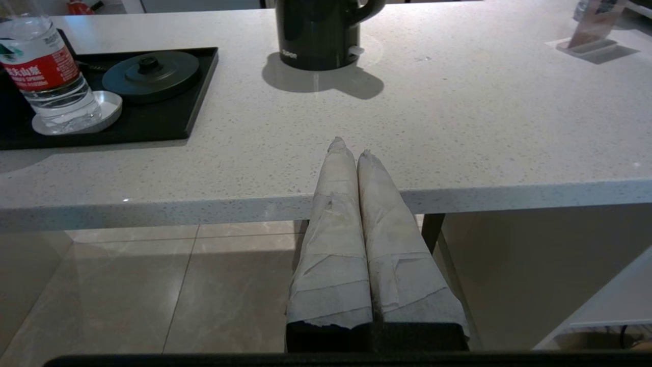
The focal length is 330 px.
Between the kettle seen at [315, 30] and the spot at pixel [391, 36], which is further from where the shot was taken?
the spot at pixel [391, 36]
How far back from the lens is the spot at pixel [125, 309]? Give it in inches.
Roughly 43.1 in.
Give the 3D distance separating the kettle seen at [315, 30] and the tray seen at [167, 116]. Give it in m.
My estimate is 0.237 m.
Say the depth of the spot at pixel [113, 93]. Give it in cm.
Somewhere near 44.0 cm.
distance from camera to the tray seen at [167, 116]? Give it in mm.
Roughly 420 mm.
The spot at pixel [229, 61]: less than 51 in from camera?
yep
